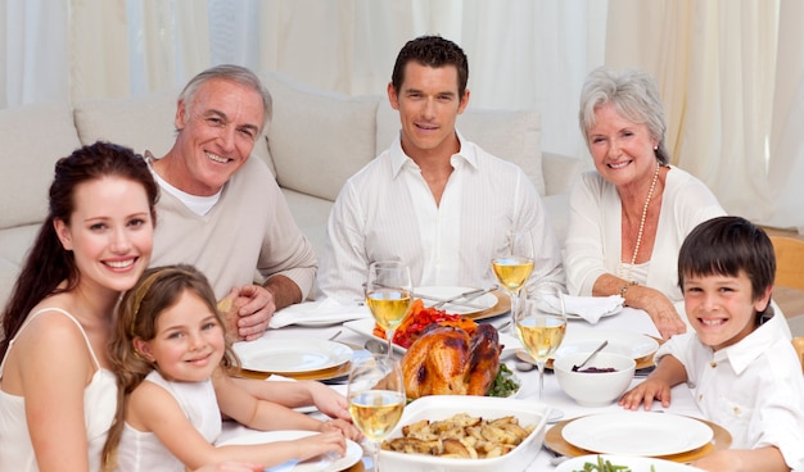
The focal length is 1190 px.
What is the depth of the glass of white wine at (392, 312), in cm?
201.6
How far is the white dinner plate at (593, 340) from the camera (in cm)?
222.1
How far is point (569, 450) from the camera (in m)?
1.698
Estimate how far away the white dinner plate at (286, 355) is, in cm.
218.8
